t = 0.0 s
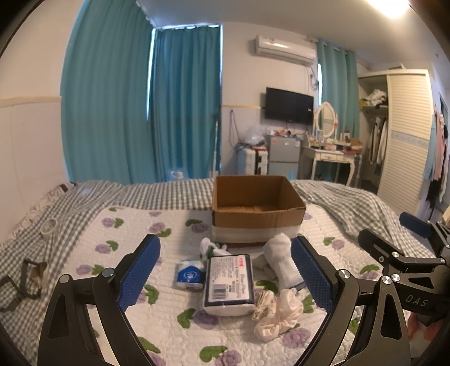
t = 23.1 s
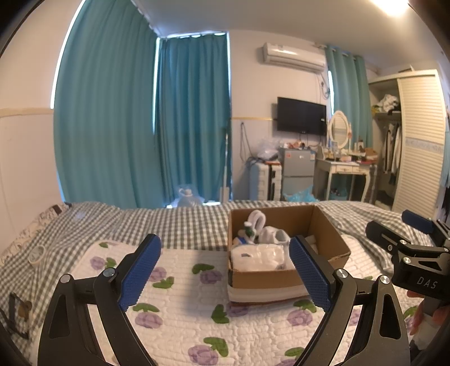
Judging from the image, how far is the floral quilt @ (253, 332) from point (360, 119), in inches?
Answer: about 105.9 inches
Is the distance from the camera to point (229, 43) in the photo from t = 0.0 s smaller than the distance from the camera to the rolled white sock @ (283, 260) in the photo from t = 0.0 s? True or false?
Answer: false
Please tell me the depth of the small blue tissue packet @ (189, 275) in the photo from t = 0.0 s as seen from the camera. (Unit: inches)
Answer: about 11.4 inches
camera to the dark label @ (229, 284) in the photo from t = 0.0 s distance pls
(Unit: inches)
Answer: about 9.4 inches
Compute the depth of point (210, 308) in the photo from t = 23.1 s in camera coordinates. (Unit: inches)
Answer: about 9.9 inches
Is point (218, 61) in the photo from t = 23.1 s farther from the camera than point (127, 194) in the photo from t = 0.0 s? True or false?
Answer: true
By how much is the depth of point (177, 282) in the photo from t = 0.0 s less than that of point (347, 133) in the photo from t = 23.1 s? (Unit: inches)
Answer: 59.2 inches
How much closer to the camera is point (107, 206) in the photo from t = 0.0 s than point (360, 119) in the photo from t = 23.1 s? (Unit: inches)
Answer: 47.8 inches
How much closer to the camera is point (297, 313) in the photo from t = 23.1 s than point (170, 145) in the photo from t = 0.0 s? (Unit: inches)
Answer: 74.8 inches
